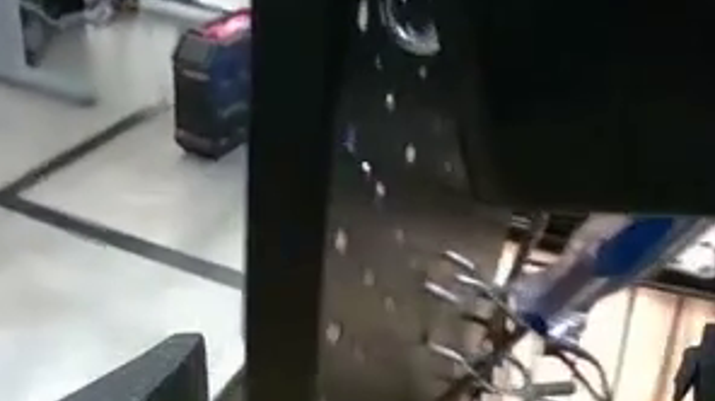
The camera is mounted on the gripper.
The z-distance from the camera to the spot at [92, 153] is two hundred sixty centimetres.
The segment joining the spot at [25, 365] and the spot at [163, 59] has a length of one hundred ninety-one centimetres.
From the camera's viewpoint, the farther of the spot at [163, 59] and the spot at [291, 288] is the spot at [163, 59].
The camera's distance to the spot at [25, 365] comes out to one hundred seventy-one centimetres.
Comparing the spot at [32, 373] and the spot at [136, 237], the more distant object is the spot at [136, 237].
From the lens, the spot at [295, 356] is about seventeen centimetres away.
